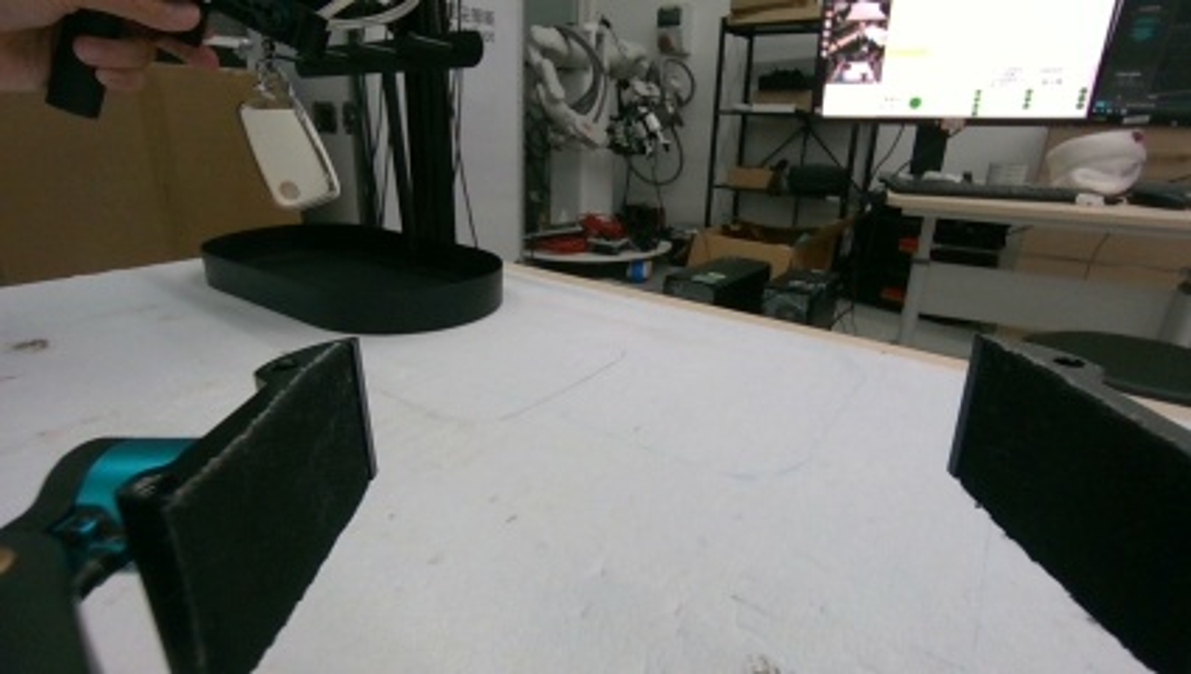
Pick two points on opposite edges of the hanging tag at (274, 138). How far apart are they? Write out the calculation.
Real size: about 4.2 cm
Edges: (250, 150), (313, 121)
Apparent size = sqrt((313 - 250)^2 + (150 - 121)^2) = 69 px
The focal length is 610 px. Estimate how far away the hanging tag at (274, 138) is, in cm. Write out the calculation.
Depth = focal length * real size / apparent size = 610 * 4.2 / 69 = 37.1 cm
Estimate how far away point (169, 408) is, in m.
0.302
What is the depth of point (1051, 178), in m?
1.439
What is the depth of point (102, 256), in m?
1.544
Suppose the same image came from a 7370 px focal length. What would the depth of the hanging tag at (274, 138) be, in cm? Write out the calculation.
Depth = focal length * real size / apparent size = 7370 * 4.2 / 69 = 448.6 cm
